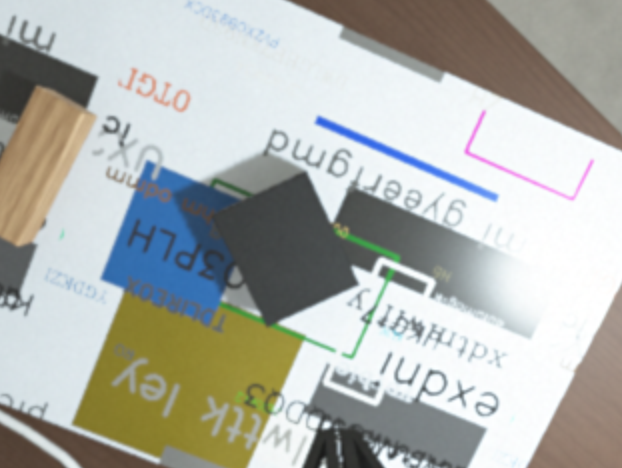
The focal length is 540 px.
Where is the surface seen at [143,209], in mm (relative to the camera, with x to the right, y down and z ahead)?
(-109, -16, 346)

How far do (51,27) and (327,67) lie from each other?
172 millimetres

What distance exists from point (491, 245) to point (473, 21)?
14.3 cm

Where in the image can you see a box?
[287, 249]

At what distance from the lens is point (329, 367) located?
0.36 m

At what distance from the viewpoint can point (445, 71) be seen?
34.0cm

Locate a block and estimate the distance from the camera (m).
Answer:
(33, 167), 0.318 m

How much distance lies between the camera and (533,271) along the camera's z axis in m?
0.36

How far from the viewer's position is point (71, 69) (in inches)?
13.07

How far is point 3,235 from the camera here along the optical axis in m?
0.32

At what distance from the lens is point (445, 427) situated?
373 millimetres

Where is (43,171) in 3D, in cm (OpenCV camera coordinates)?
(-16.0, -3.8, 31.9)

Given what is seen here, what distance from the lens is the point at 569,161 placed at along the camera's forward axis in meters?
0.35

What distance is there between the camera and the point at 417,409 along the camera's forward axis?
37.1 centimetres
